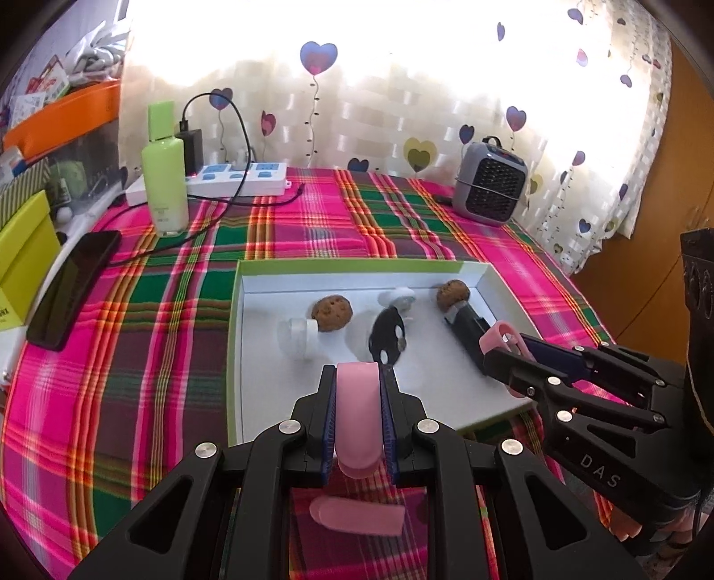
whether the black disc near (387, 336) is farther from the viewer than the white power strip near (236, 176)
Options: Yes | No
Answer: No
how far between the black disc near (387, 336) and the green bottle near (165, 179)
Options: 0.12 metres | 0.26 metres | 0.06 metres | 0.57 metres
Answer: 0.26 metres
What's the depth of the pink flat case near (357, 411) in this frame?
Options: 0.15 metres | 0.07 metres | 0.05 metres | 0.10 metres
Answer: 0.10 metres
Depth reading at the white shallow box near (268, 286)?
Options: 0.22 metres | 0.53 metres | 0.34 metres
Answer: 0.22 metres
What's the depth of the white jar near (297, 337) in this frame?
Options: 0.06 metres | 0.17 metres | 0.10 metres
Answer: 0.17 metres
How far is the grey heater near (489, 181) from where the picture was taken?
Options: 0.81 metres | 0.36 metres | 1.21 metres | 0.54 metres
Answer: 0.36 metres
From the camera, how far is the green bottle near (165, 179)?
Options: 0.21 metres | 0.32 metres
Answer: 0.21 metres
